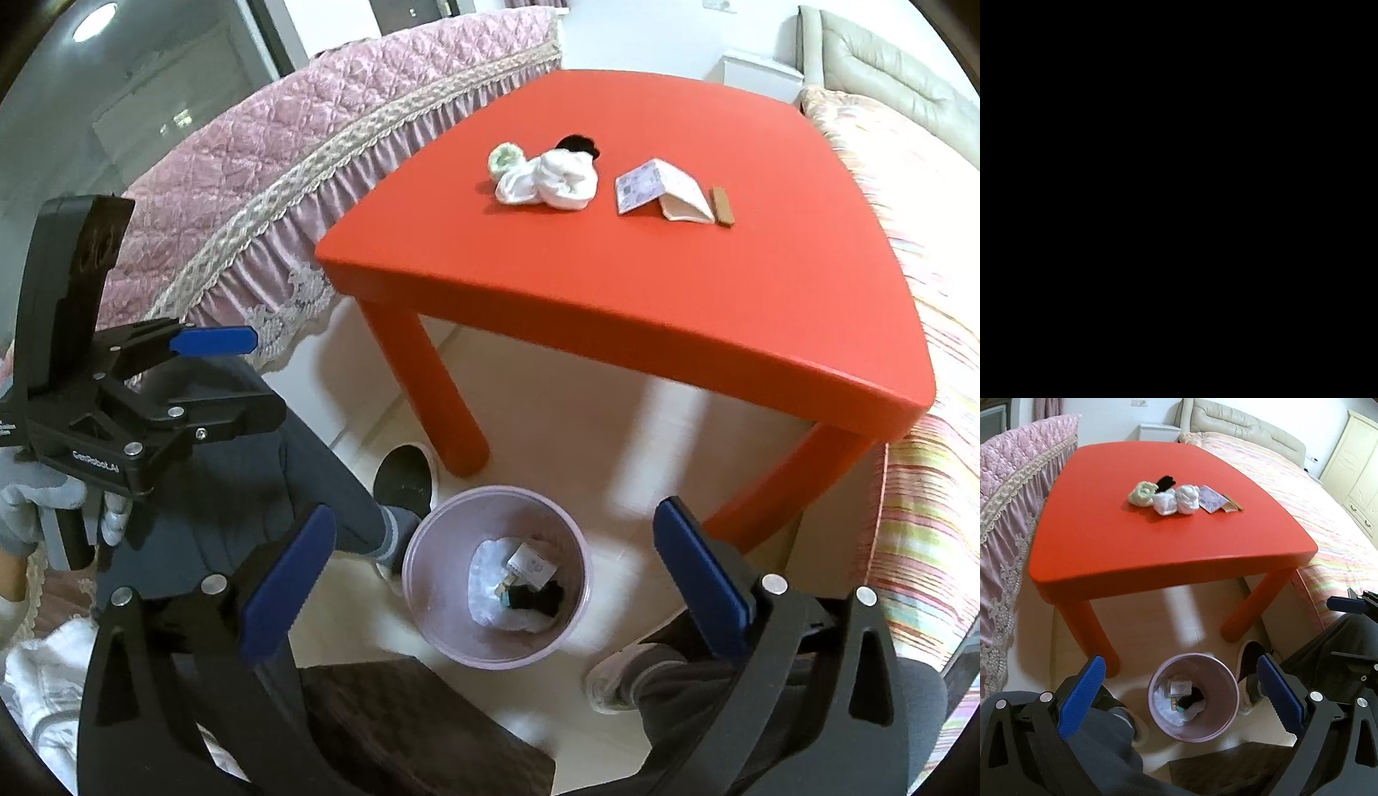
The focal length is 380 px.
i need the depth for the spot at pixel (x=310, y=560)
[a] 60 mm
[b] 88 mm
b
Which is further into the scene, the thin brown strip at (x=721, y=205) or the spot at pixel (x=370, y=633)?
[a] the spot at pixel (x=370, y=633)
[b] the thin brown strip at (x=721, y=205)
a
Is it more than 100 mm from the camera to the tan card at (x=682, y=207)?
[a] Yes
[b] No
a
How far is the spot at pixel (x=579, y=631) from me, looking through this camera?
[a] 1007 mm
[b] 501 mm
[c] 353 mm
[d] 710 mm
b
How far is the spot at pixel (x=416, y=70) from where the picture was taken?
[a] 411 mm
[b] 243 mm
a
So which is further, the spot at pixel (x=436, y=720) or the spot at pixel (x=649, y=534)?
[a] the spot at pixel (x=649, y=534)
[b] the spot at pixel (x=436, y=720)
a
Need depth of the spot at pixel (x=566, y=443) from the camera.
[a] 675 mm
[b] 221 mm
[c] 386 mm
a
